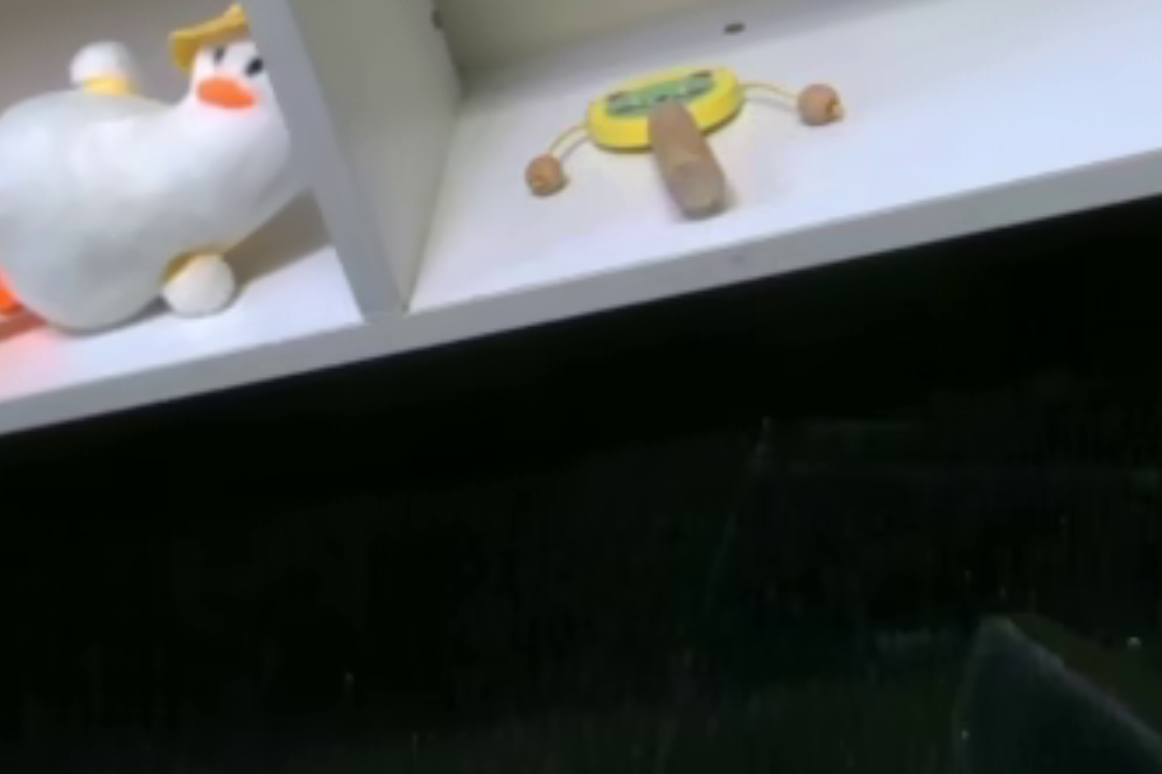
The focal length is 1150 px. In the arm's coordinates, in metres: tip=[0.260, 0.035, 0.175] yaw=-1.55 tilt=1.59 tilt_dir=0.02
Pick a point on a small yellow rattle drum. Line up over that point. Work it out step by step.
Small yellow rattle drum: at (663, 110)
Going straight down, the gripper lands: below the image
Error right in the image ≈ 0.045 m
Error up in the image ≈ 0.278 m
Image right, in the arm's axes = (cos(yaw), sin(yaw)) = (cos(-1.55), sin(-1.55)) = (0.021, -1.000)
Image up, in the arm's axes = (-sin(yaw), cos(yaw)) = (1.000, 0.021)
Move = error right × image right + error up × image up = 0.045 × (0.021, -1.000) + 0.278 × (1.000, 0.021) = (0.279, -0.039) m
New position = tip + move = (0.260, 0.035) + (0.279, -0.039) = (0.539, -0.004) m
Length of the move = √(0.279² + (-0.039)²) = 0.282 m
Lined up before the move (within 0.02 m)? 0.282 ≥ 0.02, so no
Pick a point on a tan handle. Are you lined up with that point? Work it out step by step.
Tan handle: at (694, 176)
Going straight down, the gripper lands: below the image
Error right in the image ≈ 0.046 m
Error up in the image ≈ 0.234 m
Image right, in the arm's axes = (cos(yaw), sin(yaw)) = (cos(-1.55), sin(-1.55)) = (0.021, -1.000)
Image up, in the arm's axes = (-sin(yaw), cos(yaw)) = (1.000, 0.021)
Move = error right × image right + error up × image up = 0.046 × (0.021, -1.000) + 0.234 × (1.000, 0.021) = (0.235, -0.041) m
New position = tip + move = (0.260, 0.035) + (0.235, -0.041) = (0.495, -0.006) m
Length of the move = √(0.235² + (-0.041)²) = 0.239 m
Lined up (within 0.02 m)? 0.239 ≥ 0.02, so no
